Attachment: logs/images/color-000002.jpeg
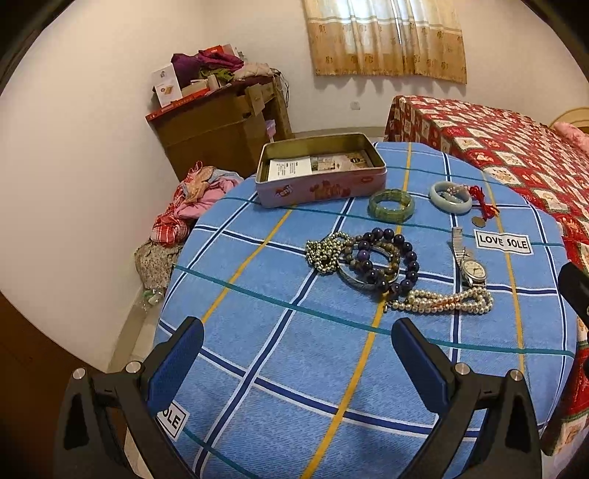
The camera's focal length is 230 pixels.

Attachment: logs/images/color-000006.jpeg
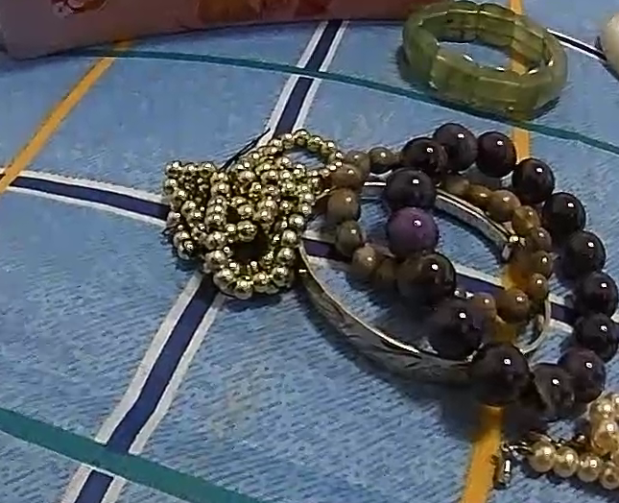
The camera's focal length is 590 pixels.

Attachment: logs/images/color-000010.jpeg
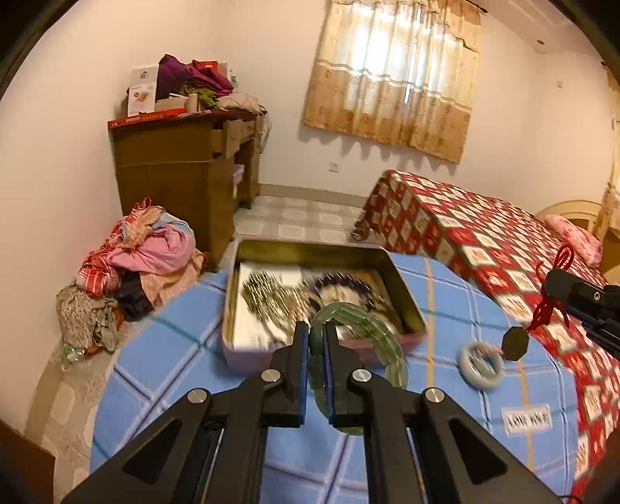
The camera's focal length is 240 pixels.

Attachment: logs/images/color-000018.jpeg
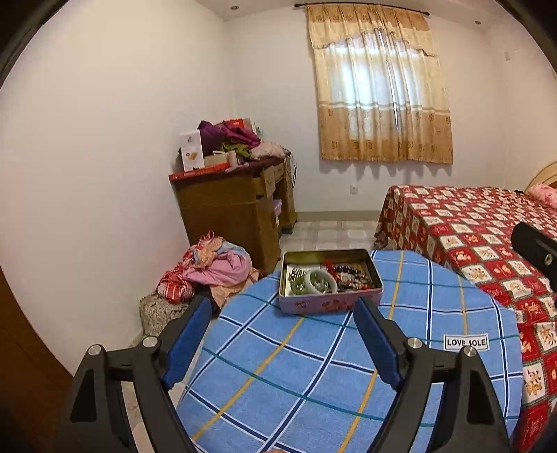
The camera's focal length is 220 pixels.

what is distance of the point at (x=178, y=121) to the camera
130.5 centimetres
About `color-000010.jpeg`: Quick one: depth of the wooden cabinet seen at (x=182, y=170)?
87.8 centimetres
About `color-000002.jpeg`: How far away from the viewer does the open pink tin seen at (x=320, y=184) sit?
31.6 centimetres
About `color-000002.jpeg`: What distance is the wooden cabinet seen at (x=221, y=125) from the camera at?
102.7 centimetres
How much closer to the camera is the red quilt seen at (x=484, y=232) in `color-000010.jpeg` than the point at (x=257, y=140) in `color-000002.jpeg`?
57.9 centimetres
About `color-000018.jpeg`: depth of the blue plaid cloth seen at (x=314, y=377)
24.9 centimetres
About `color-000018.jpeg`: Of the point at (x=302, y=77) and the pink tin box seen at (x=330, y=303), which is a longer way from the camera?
The point at (x=302, y=77)
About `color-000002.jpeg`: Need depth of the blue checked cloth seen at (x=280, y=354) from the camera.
18.2 centimetres
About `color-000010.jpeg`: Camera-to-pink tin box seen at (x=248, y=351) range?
17.6 centimetres
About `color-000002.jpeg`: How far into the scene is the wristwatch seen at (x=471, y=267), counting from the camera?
19.3 centimetres
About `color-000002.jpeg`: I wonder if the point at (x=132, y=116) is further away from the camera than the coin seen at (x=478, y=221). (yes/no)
Yes
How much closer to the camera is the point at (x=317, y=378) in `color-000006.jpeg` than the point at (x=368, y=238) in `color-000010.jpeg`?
150.1 centimetres
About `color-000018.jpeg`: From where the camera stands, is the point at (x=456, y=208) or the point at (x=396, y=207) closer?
The point at (x=456, y=208)
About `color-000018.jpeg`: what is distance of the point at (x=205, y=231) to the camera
141.9 centimetres
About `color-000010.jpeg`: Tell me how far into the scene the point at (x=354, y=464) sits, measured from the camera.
14.3 centimetres
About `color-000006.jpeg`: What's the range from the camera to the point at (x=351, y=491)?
11.8 centimetres
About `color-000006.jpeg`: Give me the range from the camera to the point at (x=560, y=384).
12.5 centimetres
